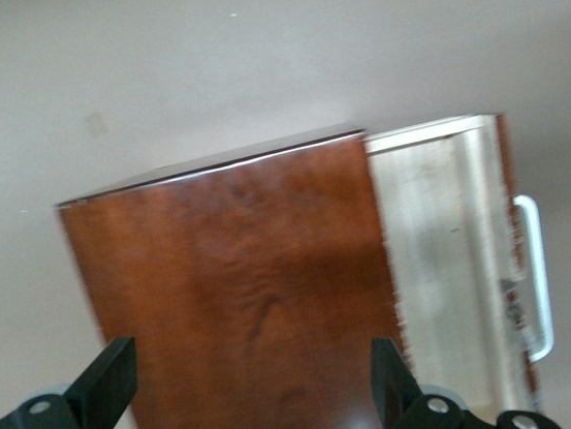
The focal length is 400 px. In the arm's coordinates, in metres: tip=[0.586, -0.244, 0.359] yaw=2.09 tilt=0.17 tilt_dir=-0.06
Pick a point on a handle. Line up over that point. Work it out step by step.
Handle: pixel (536, 253)
Spot straight below the gripper: (283, 230)
Offset right in the image ≈ 0.235 m
Offset up in the image ≈ -0.046 m
Image right, in the arm's axes = (cos(yaw), sin(yaw)) = (cos(2.09), sin(2.09)) = (-0.496, 0.868)
Image up, in the arm's axes = (-sin(yaw), cos(yaw)) = (-0.868, -0.496)
Move = offset right × image right + offset up × image up = 0.235 × (-0.496, 0.868) + (-0.046) × (-0.868, -0.496) = (-0.077, 0.227) m
Goal = tip + move = (0.586, -0.244) + (-0.077, 0.227) = (0.509, -0.017) m
Distance to move = √((-0.077)² + 0.227²) = 0.240 m
Lined up before moving (within 0.02 m)? 0.240 ≥ 0.02, so no
